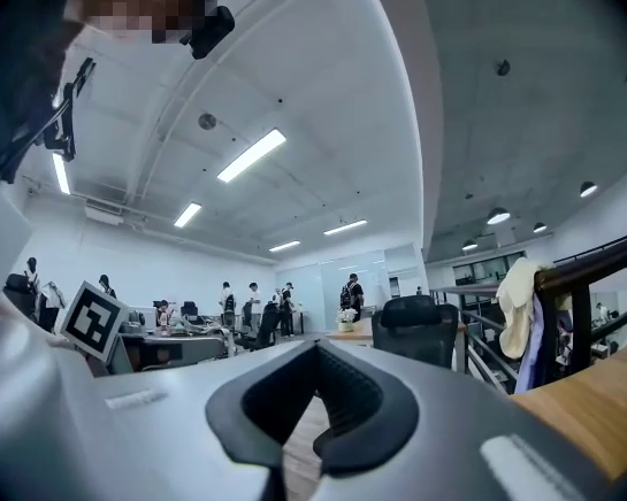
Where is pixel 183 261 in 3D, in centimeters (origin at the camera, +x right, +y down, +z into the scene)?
(-381.2, 30.0, 442.4)

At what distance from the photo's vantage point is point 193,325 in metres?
1.514

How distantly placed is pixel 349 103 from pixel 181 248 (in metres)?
5.441

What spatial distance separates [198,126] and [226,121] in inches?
18.83

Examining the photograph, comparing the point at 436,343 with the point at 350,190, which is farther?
the point at 350,190

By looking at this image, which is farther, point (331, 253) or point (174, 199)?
point (331, 253)

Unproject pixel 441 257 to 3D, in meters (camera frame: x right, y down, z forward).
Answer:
(4.869, 0.261, 5.731)

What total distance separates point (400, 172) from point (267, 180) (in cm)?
308.5

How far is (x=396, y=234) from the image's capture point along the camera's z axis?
4831mm

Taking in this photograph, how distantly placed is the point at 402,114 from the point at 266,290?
258.11 inches

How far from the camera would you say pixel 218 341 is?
0.189 meters

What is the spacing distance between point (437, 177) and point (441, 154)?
376 millimetres

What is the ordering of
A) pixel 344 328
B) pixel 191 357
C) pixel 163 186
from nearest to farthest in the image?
pixel 191 357, pixel 344 328, pixel 163 186

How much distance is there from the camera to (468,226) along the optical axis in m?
5.137

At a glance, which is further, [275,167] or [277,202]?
[277,202]

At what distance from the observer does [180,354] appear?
14.8 cm

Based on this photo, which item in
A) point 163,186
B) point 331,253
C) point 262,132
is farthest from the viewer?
point 331,253

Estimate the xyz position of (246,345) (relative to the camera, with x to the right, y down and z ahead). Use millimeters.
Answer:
(-1005, 1416, 2315)

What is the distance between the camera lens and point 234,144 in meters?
2.632

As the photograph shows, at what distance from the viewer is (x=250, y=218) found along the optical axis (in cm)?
525.7

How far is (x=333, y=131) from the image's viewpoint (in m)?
2.614

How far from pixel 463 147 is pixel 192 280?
7506 millimetres

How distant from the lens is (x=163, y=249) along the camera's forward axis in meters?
4.029
